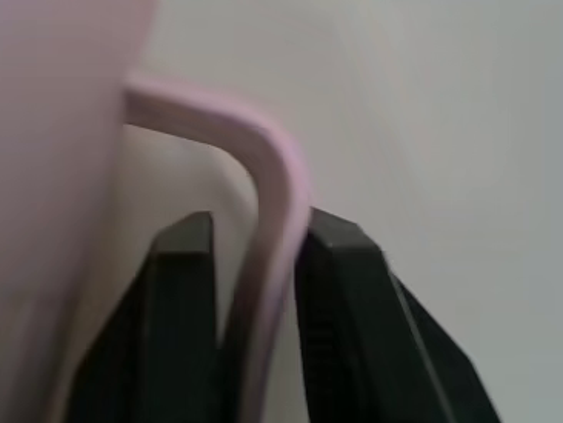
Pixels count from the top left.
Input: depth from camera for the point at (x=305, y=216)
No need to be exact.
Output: 8 cm
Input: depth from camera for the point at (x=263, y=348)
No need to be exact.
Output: 8 cm
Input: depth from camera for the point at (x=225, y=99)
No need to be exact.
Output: 9 cm
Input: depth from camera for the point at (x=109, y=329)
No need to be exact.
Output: 7 cm
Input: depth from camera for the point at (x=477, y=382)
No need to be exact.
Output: 7 cm
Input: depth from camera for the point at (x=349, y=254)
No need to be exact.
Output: 7 cm
